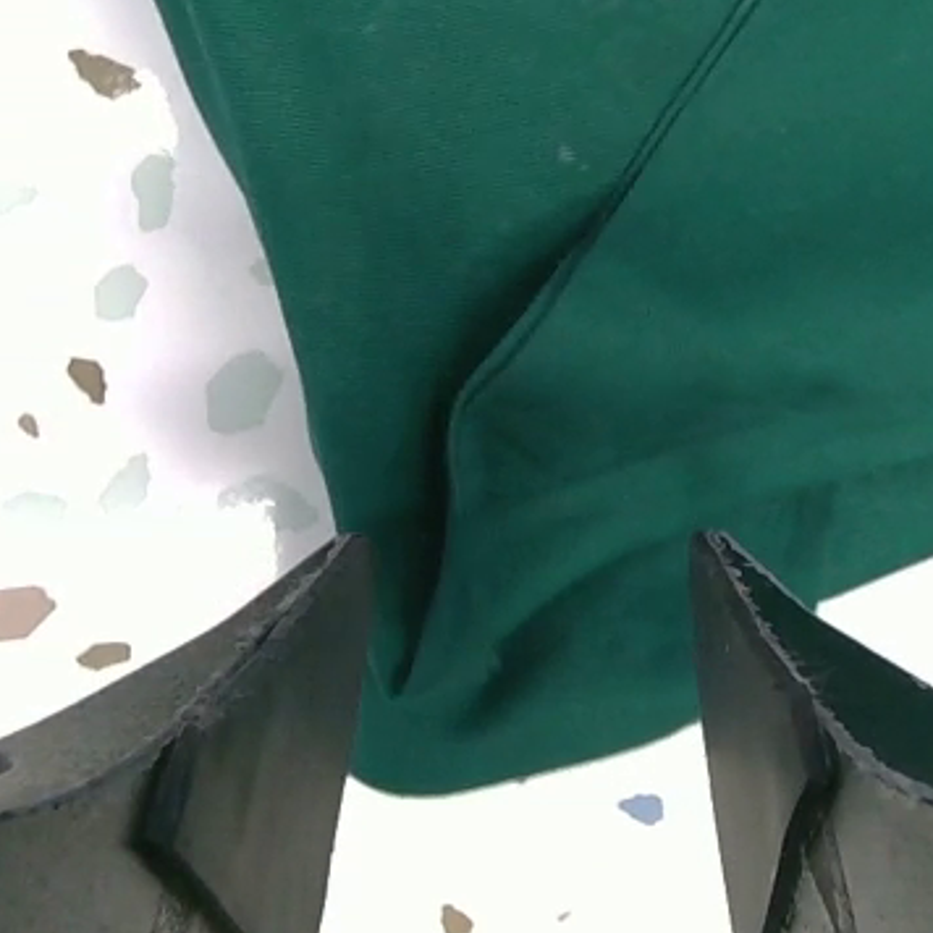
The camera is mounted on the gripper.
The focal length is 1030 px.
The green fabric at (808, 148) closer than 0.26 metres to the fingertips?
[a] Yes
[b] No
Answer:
a
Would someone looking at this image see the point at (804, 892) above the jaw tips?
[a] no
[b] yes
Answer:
a
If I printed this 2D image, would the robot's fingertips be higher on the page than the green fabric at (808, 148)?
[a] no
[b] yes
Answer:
a
